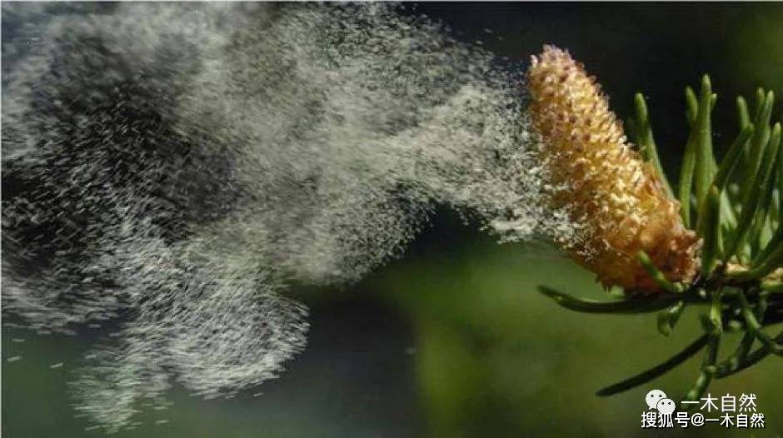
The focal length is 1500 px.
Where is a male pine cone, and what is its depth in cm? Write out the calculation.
Position in the image: (604, 181)
Edge pixels: (537, 57), (657, 289)
Apparent span = sqrt((657 - 537)**2 + (289 - 57)**2) = 261 px
Actual span ~ 2.6 cm
Depth = focal length * actual span / apparent span = 1500 * 2.6 / 261 = 14.9 cm
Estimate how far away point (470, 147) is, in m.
0.190
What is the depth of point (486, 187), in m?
0.184
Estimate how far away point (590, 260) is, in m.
0.153
